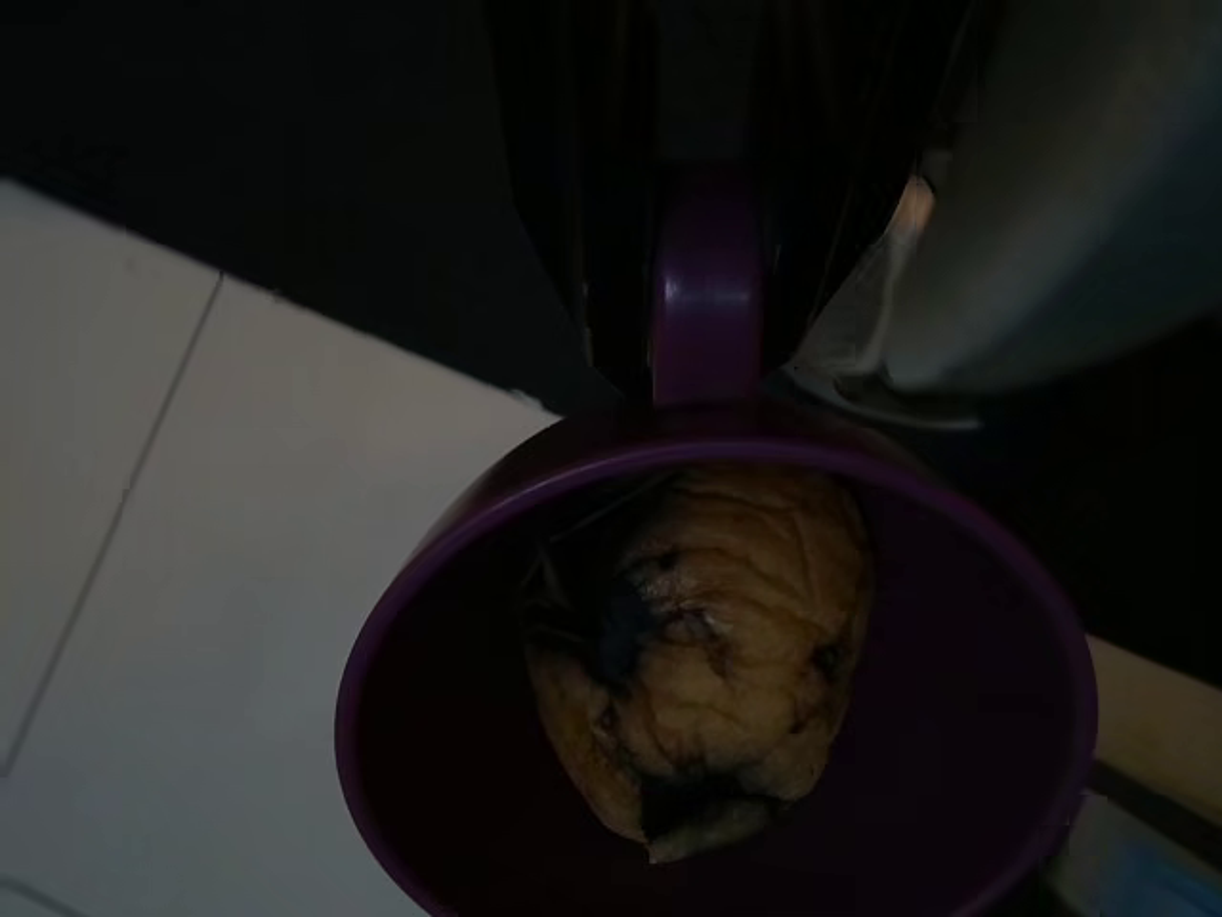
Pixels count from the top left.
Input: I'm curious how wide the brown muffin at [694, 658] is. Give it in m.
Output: Around 0.056 metres across.
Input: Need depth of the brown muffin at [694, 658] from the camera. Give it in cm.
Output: It's 10.2 centimetres away.
